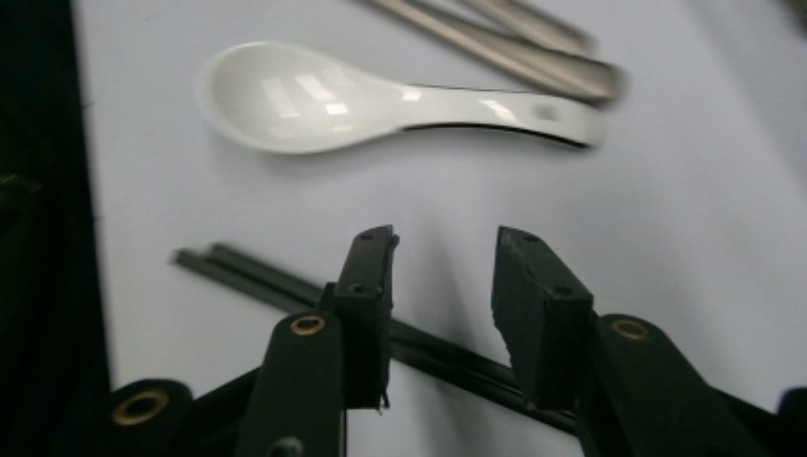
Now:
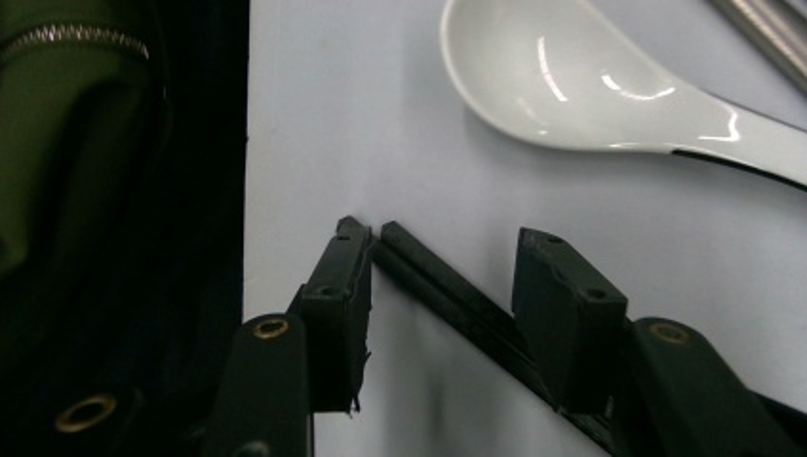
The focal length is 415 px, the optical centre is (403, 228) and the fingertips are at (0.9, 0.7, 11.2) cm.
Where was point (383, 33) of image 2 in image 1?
[188, 113]
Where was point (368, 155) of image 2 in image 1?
[194, 201]
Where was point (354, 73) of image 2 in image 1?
[173, 146]
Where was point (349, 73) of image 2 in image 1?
[169, 147]
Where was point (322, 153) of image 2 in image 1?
[160, 209]
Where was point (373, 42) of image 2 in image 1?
[183, 122]
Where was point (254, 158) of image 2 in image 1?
[110, 229]
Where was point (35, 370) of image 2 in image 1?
out of view
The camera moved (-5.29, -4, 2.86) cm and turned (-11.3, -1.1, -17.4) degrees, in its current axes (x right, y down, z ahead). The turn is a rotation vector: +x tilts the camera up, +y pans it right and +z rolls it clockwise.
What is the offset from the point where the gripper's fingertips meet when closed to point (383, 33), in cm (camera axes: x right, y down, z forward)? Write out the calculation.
In image 1: (188, 113)
Lens distortion: small
Corrected for the turn = (188, 113) rotated by (11.3, 1.1, 17.4) degrees = (239, -44)
Shift in x = 239 - 383 = -144 px
Pixels from centre = 239 - 403 = -164 px
Depth = (focal length × move right - pixels from centre × move ahead) / shift = (415 × (-5.29) - (-164) × 2.86) / (-144) = (-2195.35 - (-469.04)) / (-144) = -1726.31 / (-144) = 12.0 cm
Right of the camera = (x - centre x) × depth / focal length = (383 - 403) × 12.0 / 415 = -0.6 cm
Down from the camera = (y - centre y) × depth / focal length = (33 - 228) × 12.0 / 415 = -5.6 cm
Offset = (right, down, depth) - fingertips = (-0.6, -5.6, 12.0) - (0.9, 0.7, 11.2) = (-1.5, -6.3, 0.8) cm
Between the fingers? no
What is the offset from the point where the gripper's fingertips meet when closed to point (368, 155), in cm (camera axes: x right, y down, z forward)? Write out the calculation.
In image 1: (194, 201)
Lens distortion: small
Corrected for the turn = (194, 201) rotated by (11.3, 1.1, 17.4) degrees = (225, 55)
Shift in x = 225 - 368 = -143 px
Pixels from centre = 225 - 403 = -178 px
Depth = (focal length × move right - pixels from centre × move ahead) / shift = (415 × (-5.29) - (-178) × 2.86) / (-143) = (-2195.35 - (-509.08)) / (-143) = -1686.27 / (-143) = 11.8 cm
Right of the camera = (x - centre x) × depth / focal length = (368 - 403) × 11.8 / 415 = -1.0 cm
Down from the camera = (y - centre y) × depth / focal length = (155 - 228) × 11.8 / 415 = -2.1 cm
Offset = (right, down, depth) - fingertips = (-1.0, -2.1, 11.8) - (0.9, 0.7, 11.2) = (-1.9, -2.8, 0.6) cm
Between the fingers? no
